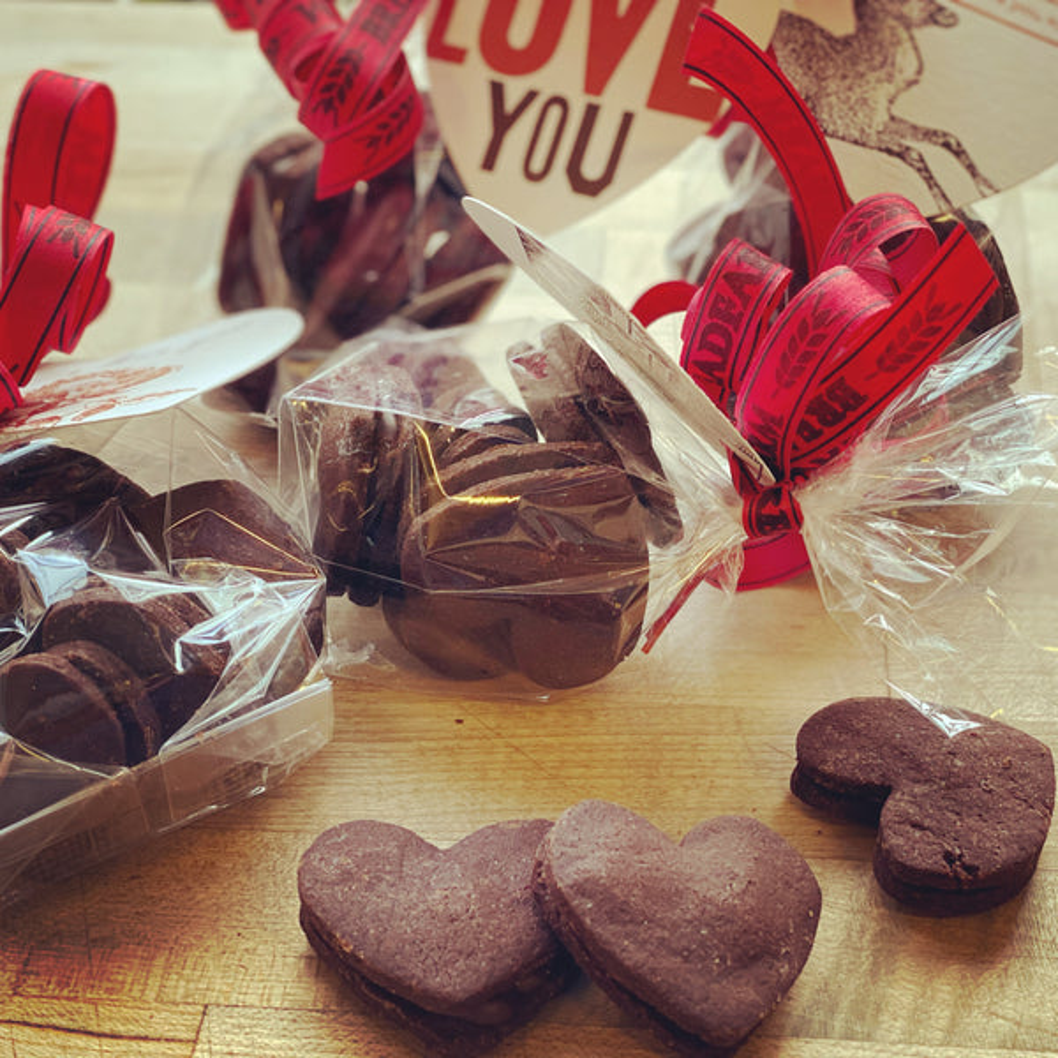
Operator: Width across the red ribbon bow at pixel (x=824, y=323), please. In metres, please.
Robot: 0.066 m
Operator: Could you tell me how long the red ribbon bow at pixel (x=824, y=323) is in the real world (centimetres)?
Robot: 10.2 cm
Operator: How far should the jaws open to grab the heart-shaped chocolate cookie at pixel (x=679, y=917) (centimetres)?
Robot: 4.7 cm
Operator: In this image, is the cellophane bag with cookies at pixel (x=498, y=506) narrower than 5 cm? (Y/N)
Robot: N
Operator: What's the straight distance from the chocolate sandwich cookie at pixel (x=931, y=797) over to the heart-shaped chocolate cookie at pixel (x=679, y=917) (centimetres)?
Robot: 5.6 cm
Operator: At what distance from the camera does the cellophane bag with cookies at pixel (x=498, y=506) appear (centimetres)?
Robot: 37.4 cm
